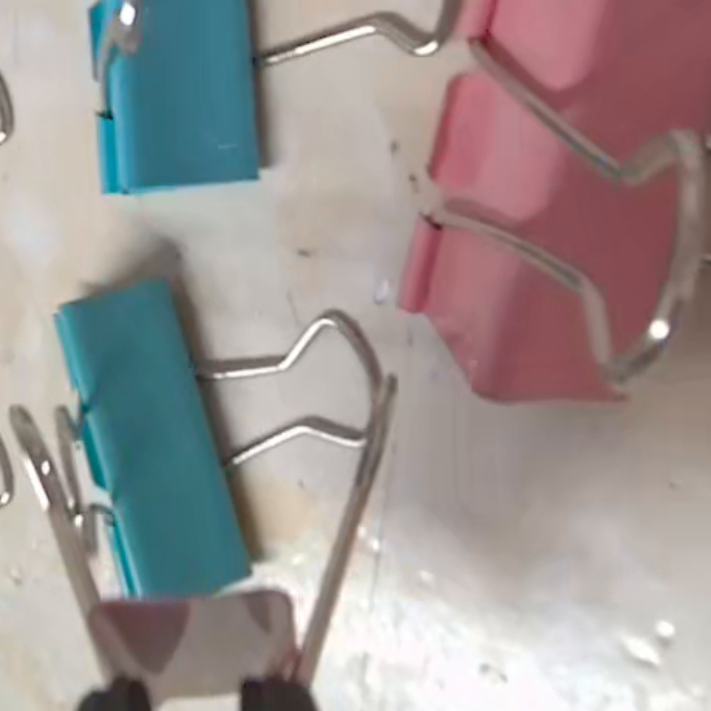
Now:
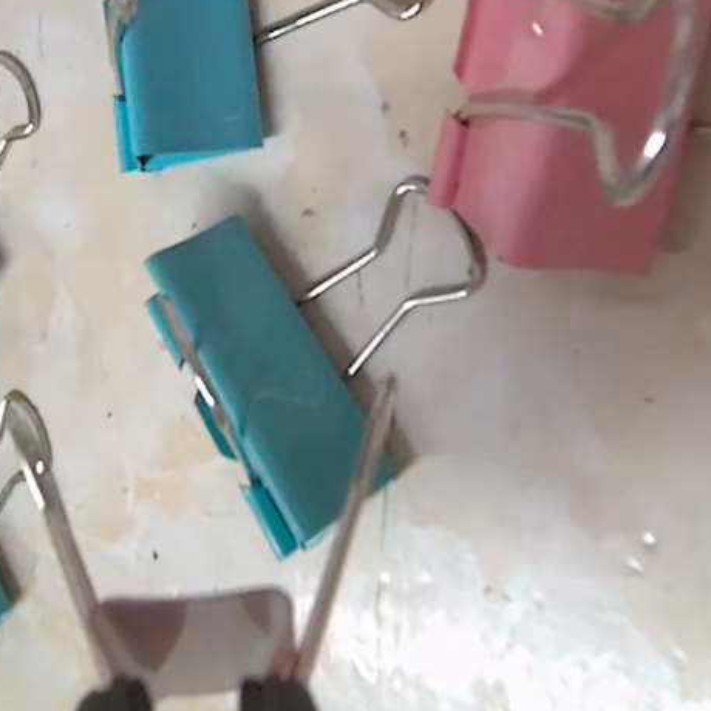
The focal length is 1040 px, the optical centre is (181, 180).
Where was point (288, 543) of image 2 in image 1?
hidden
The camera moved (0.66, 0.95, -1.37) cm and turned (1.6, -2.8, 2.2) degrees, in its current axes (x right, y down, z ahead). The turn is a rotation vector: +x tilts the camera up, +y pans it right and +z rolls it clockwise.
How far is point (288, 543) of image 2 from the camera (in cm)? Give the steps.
Match in image 1: hidden, so can't triangulate
Depth ≈ 16.7 cm
